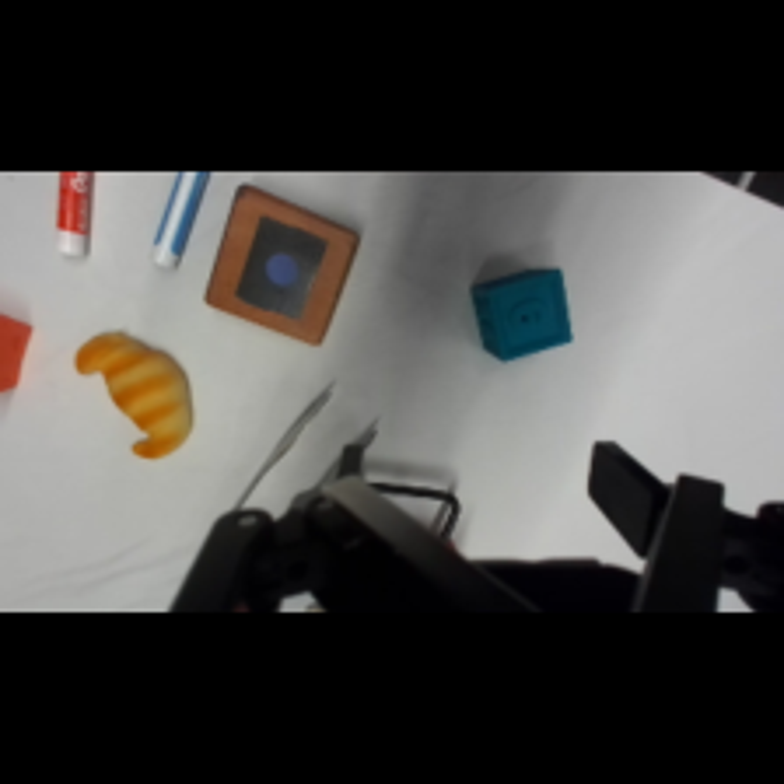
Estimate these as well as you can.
If the arm was aimed at the blue cube @ column 523, row 313 but stopped at the wooden block @ column 285, row 267, on which side of its target did it miss, right or left?
Left
With x increasing to the right across the image, is the x-coordinate of the blue cube @ column 523, row 313 less than that of the wooden block @ column 285, row 267?
No
